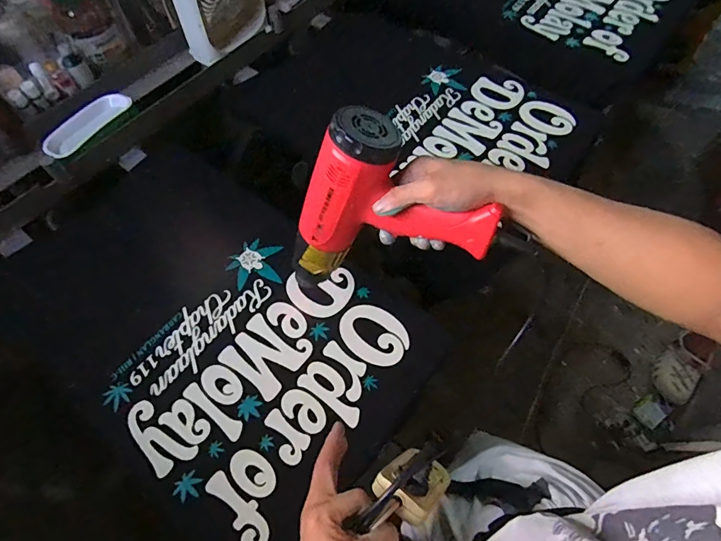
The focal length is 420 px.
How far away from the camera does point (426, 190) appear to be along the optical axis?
1.274 ft

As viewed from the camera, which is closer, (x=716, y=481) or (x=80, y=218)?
(x=716, y=481)

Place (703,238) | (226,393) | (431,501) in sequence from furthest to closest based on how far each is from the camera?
1. (226,393)
2. (431,501)
3. (703,238)

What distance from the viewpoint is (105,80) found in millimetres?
895

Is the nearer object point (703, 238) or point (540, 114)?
point (703, 238)

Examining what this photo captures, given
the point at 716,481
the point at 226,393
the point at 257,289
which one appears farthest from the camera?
the point at 257,289

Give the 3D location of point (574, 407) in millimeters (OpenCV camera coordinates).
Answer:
(757, 484, 1484)

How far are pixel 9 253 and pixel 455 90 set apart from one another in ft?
2.904

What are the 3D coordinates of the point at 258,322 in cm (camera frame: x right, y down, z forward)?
(-15.3, 7.8, 62.9)

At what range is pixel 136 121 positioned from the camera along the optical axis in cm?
84.0

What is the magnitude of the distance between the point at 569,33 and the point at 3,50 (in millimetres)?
1165

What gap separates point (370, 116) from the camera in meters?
0.405

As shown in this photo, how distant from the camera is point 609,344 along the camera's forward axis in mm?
1509

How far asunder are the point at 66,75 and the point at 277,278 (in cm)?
64.2

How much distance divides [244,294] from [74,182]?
16.59 inches

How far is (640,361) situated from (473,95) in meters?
1.174

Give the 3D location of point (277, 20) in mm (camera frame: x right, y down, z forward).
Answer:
(-194, -588, 987)

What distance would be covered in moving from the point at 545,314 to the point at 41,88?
1.600m

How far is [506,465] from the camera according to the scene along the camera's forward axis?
0.521 meters

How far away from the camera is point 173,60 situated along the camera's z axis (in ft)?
3.132

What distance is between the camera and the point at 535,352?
60.19 inches

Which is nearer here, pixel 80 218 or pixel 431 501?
pixel 431 501

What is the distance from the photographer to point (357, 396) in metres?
0.572
